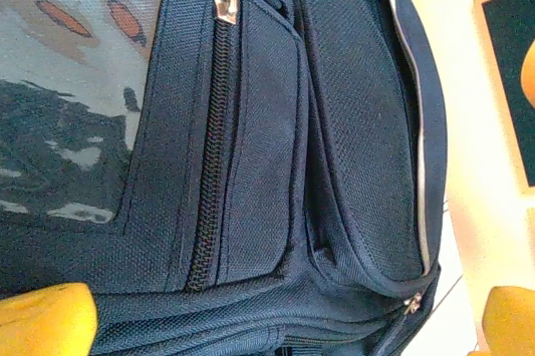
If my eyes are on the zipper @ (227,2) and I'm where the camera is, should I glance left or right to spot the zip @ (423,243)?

Right.

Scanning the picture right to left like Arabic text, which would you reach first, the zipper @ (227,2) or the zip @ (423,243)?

The zip.

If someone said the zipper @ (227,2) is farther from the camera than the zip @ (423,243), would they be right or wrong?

Wrong.

